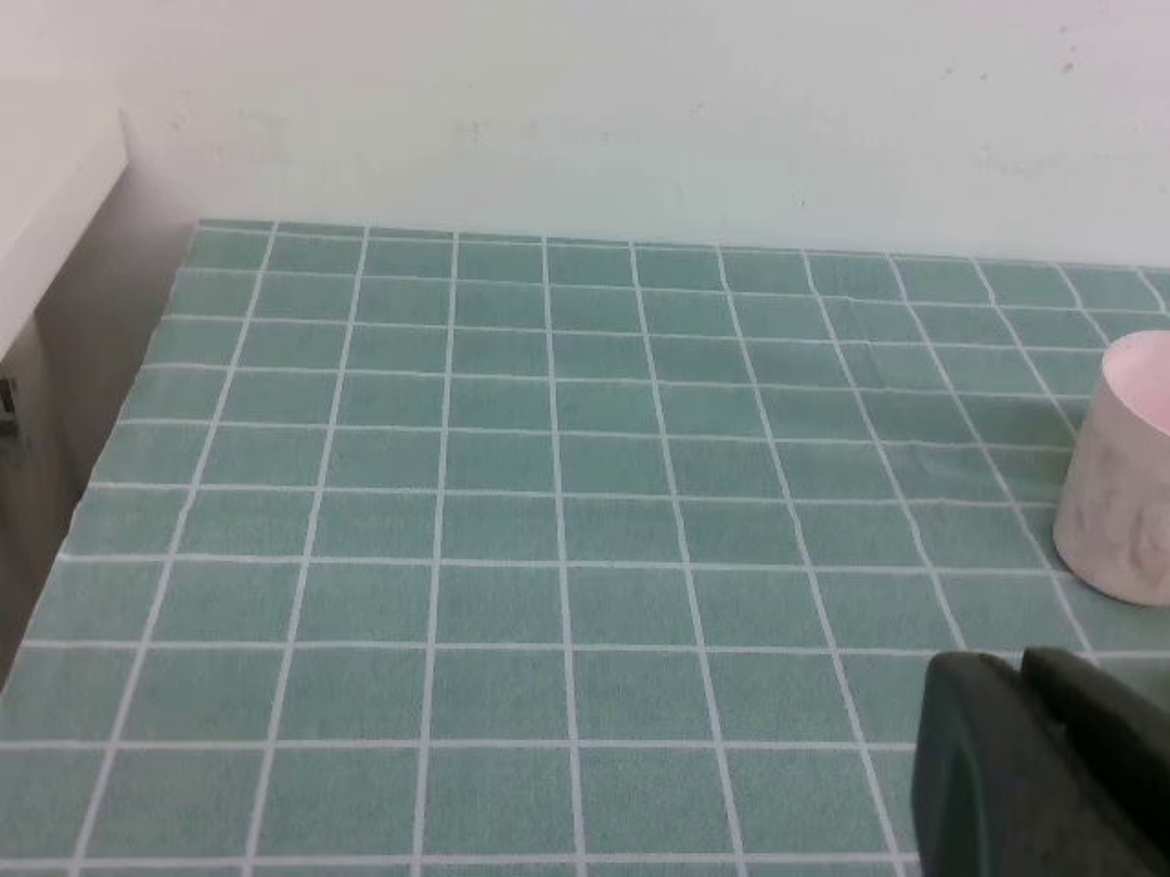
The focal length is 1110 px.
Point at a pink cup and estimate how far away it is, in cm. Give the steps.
Pixel: (1110, 534)
Endpoints: (1112, 346), (1112, 594)
Size in pixels = 594 - 346 = 248 px
True size ~ 10.0 cm
Depth = focal length * true size / size in pixels = 1110 * 10.0 / 248 = 44.8 cm
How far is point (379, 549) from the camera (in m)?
0.437
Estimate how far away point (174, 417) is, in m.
0.488
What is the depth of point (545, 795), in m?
0.357
